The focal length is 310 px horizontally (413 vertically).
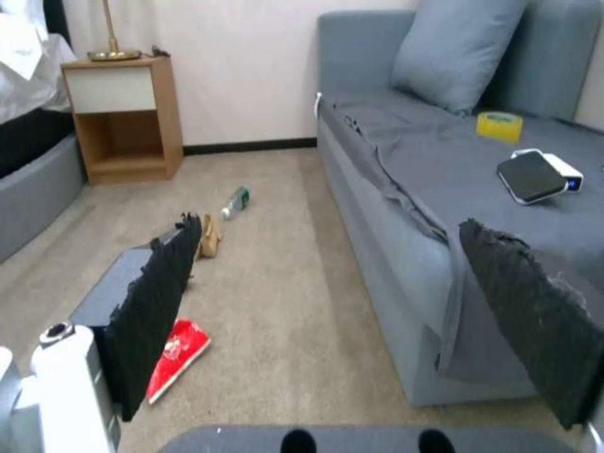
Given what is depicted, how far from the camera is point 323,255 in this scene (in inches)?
42.34

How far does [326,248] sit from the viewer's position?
110.9 centimetres

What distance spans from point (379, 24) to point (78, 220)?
158.7cm

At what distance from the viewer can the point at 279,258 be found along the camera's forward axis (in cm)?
106.4

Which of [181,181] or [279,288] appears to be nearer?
[279,288]

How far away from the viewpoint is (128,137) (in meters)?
1.730

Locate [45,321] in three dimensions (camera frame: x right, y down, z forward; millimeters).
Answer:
(-716, 195, 844)

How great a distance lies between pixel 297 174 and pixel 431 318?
117.8cm

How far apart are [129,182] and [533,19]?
179.8 centimetres

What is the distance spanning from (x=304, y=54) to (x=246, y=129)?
1.576 feet

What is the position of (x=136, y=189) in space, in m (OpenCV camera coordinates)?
(-0.821, -0.142, 1.505)

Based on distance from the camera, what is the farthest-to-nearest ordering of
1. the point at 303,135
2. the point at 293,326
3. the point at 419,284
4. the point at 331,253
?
the point at 303,135 > the point at 331,253 > the point at 293,326 > the point at 419,284

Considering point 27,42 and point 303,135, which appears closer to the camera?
point 27,42

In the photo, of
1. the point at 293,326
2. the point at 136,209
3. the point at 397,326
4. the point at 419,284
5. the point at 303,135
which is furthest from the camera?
the point at 303,135

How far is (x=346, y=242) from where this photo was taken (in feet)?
3.724

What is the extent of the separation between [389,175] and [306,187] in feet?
2.716

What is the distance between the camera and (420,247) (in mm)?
528

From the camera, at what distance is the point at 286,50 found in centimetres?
175.8

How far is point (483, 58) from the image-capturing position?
107.6cm

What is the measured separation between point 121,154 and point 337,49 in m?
1.256

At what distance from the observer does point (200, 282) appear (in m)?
0.967

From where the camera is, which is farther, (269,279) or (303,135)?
(303,135)

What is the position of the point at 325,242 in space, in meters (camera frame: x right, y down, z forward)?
(0.082, 0.042, 1.137)
